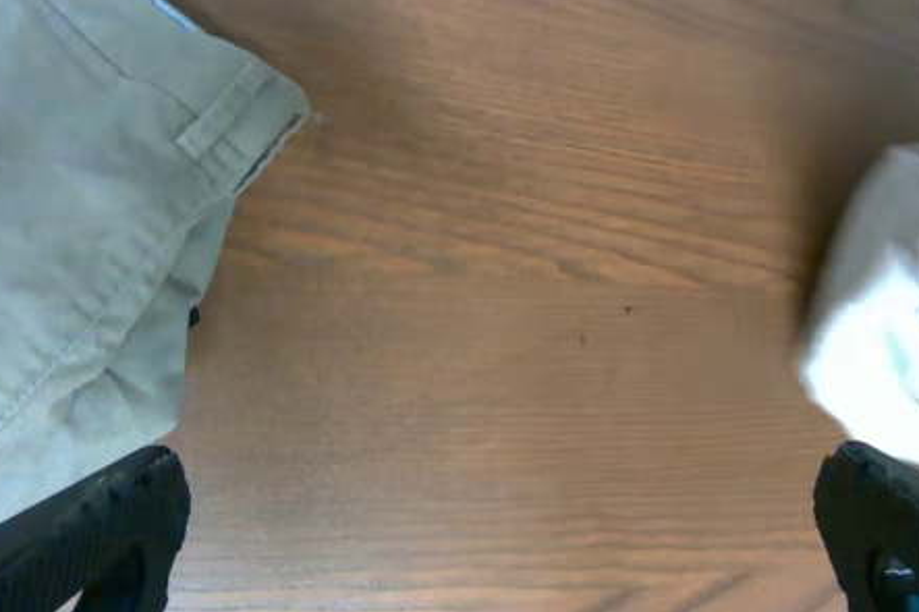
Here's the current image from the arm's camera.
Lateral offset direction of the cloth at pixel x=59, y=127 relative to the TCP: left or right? left
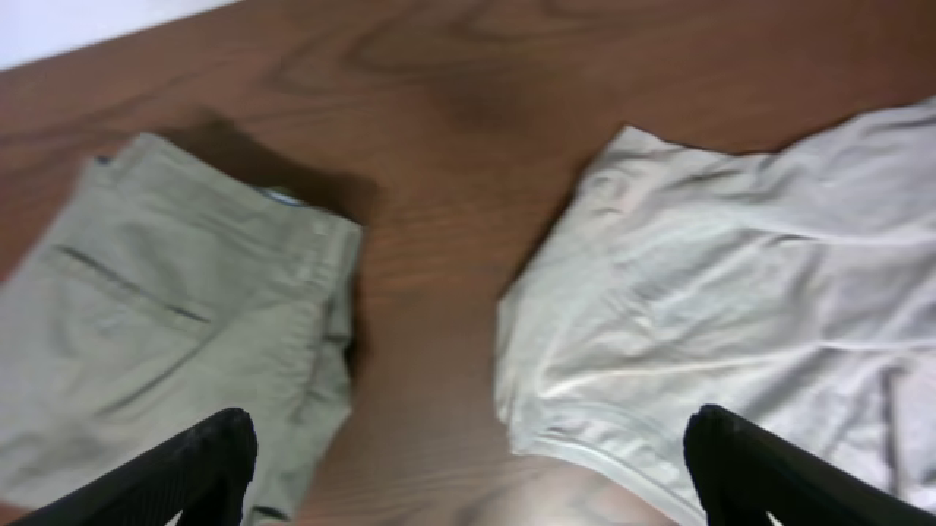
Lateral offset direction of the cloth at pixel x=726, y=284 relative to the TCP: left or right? right
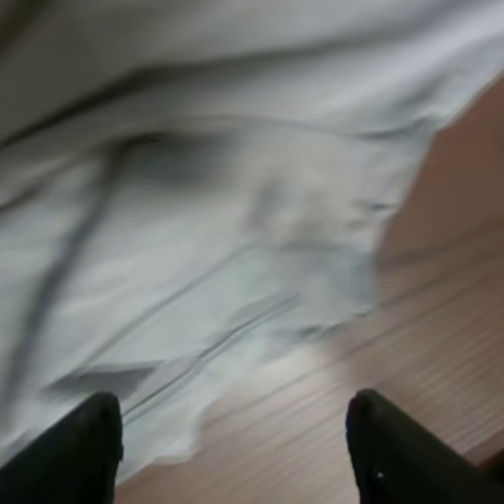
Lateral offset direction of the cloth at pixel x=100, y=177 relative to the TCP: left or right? left
